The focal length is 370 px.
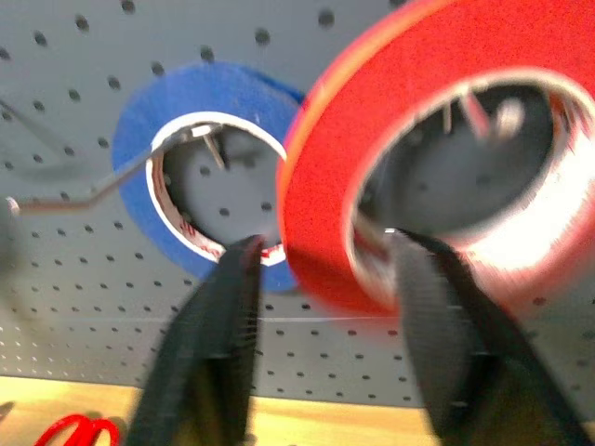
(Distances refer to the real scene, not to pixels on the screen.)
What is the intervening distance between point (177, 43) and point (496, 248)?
0.15 meters

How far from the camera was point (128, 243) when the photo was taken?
21.5 cm

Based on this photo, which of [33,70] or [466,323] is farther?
[33,70]

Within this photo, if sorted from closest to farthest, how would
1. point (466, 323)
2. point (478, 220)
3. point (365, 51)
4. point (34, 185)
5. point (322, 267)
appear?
point (466, 323) < point (365, 51) < point (322, 267) < point (478, 220) < point (34, 185)

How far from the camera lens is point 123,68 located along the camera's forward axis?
15.2 centimetres

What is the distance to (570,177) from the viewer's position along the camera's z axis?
0.12m

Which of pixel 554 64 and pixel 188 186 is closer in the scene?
pixel 554 64

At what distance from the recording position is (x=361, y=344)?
23.4 cm

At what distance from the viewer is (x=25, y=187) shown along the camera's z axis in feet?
0.67

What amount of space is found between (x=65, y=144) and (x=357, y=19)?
149 mm

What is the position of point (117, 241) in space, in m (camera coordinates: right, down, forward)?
(-0.104, 0.011, 0.216)

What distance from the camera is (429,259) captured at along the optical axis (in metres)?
0.08

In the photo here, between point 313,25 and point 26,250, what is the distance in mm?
235

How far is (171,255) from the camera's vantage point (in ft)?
0.63

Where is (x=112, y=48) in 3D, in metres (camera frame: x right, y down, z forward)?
(-0.073, -0.070, 0.147)

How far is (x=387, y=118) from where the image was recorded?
9.4cm

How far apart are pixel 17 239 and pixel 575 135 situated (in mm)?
298

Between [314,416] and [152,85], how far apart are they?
237mm

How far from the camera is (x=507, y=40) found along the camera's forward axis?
0.09m

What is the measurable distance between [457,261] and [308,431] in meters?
0.23

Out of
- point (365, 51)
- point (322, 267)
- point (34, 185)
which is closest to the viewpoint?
point (365, 51)

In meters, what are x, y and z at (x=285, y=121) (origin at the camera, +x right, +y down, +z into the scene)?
(-0.003, -0.037, 0.135)

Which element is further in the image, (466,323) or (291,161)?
(291,161)
